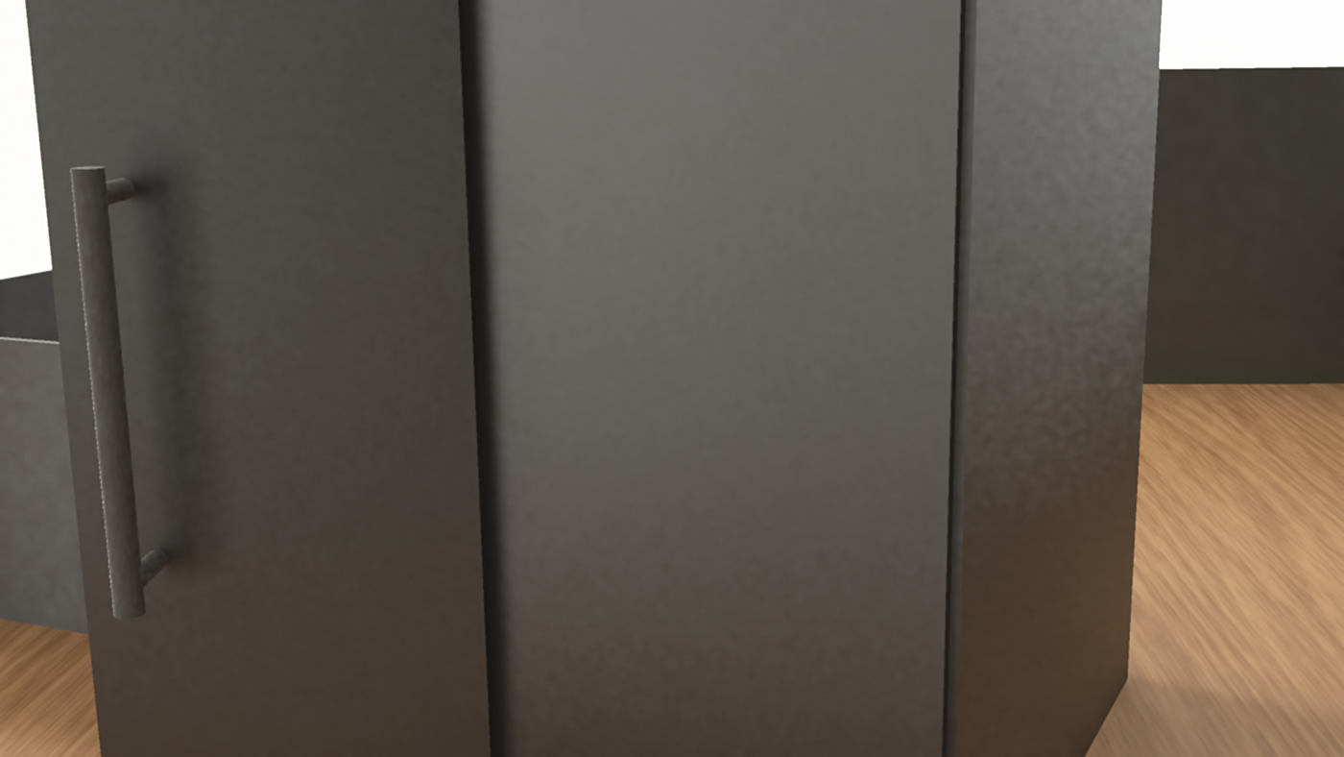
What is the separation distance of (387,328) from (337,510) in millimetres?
73

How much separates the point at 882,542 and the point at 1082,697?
0.798 feet

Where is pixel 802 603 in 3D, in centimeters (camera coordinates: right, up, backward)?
(4.5, -7.7, -52.8)

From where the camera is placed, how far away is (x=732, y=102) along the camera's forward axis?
0.503 meters

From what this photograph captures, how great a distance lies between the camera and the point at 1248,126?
4.798 ft

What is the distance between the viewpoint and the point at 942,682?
50.9 cm

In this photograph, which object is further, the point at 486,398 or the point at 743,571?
the point at 486,398

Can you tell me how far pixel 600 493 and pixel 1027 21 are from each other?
221 millimetres

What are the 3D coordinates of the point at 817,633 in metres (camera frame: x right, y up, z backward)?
(0.050, -0.087, -0.527)

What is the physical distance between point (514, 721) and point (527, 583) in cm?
5.8

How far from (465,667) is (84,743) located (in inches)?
10.65

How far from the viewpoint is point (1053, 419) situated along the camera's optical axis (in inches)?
23.74

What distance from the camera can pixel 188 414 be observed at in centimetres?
56.9

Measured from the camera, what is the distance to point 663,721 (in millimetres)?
564

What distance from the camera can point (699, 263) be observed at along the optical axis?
1.706ft

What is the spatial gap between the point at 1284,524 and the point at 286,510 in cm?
74.1

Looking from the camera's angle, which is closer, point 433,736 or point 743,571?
point 743,571

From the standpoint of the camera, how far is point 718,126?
50.7cm

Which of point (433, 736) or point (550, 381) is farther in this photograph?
point (433, 736)

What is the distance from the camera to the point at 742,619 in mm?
540

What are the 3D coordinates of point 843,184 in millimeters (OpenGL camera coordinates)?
(55, 62, -491)
